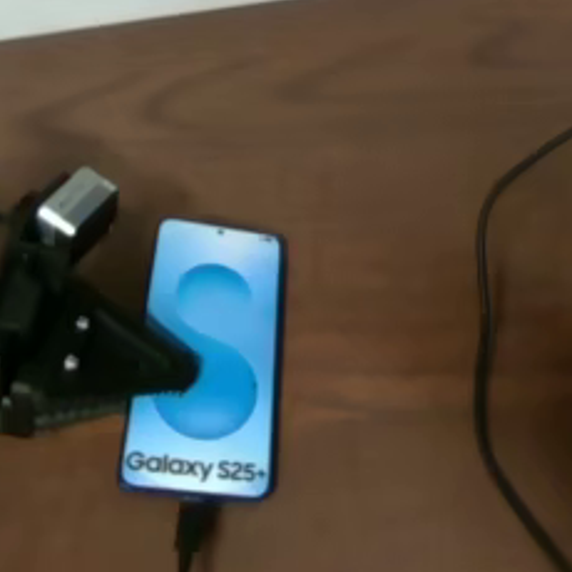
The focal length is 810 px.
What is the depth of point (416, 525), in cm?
37.9
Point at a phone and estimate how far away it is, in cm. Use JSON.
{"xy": [202, 431], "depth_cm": 40.3}
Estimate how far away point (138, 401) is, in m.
0.404
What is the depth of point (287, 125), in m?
0.557
